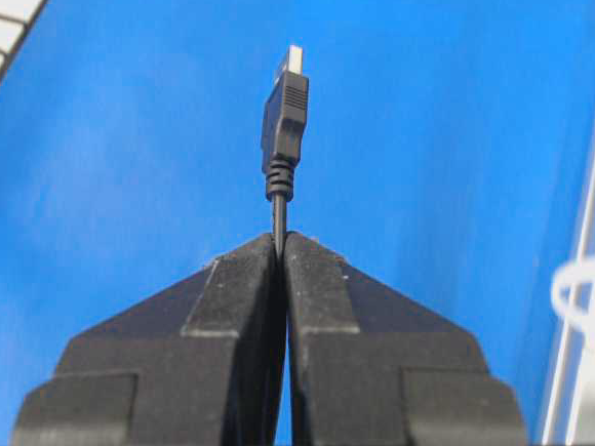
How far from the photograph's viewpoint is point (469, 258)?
0.780ft

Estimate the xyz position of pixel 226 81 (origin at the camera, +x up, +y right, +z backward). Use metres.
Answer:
(0.057, -0.029, -0.270)

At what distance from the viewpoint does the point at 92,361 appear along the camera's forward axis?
0.074 meters

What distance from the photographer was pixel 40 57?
0.274 m

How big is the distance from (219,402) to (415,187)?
0.630 feet

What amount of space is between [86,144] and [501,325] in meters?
0.167

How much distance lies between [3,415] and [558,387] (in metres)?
0.177

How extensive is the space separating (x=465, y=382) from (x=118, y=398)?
0.037m

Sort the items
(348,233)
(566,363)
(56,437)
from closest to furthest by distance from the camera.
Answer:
(56,437) < (566,363) < (348,233)

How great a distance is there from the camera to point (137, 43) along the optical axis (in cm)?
27.7

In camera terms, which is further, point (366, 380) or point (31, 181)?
point (31, 181)

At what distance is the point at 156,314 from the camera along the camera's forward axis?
0.091 meters

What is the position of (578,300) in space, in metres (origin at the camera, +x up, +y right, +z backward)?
(-0.025, 0.090, -0.216)

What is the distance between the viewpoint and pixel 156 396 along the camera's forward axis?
69mm

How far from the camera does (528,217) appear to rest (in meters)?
0.245

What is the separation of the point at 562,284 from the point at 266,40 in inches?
6.42

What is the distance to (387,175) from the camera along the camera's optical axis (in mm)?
252

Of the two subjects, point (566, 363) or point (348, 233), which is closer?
point (566, 363)

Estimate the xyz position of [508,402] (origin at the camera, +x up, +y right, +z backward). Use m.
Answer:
(-0.019, 0.022, -0.070)

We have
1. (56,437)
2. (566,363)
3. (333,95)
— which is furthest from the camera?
(333,95)

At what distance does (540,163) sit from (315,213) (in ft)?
0.288

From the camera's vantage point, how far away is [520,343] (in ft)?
0.737

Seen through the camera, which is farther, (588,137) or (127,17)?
(127,17)
